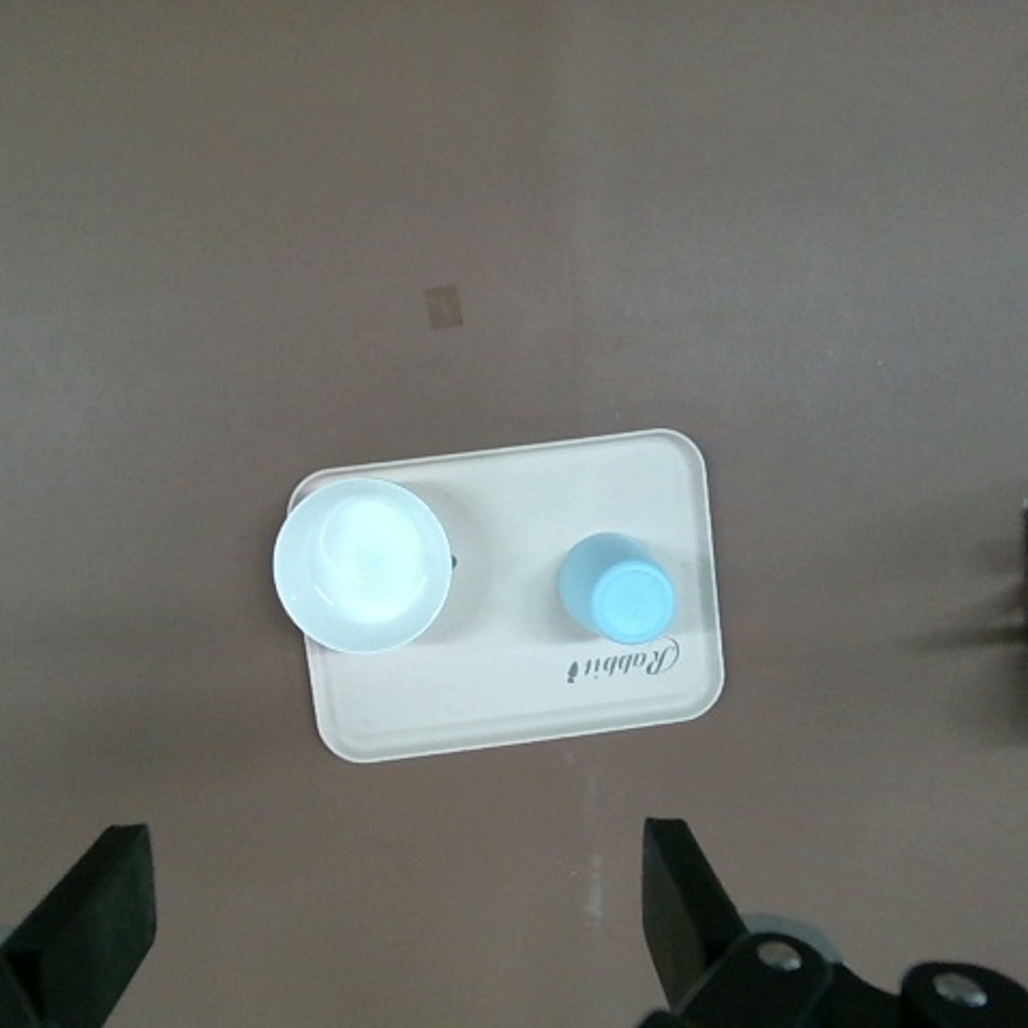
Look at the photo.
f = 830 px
Q1. Could you tell me whether the light blue cup at (615, 590) would fit into a gap 4 centimeters wide? Reply YES or NO.
A1. NO

Q2. the depth at the light blue cup at (615, 590)?
A2. Approximately 53.2 centimeters

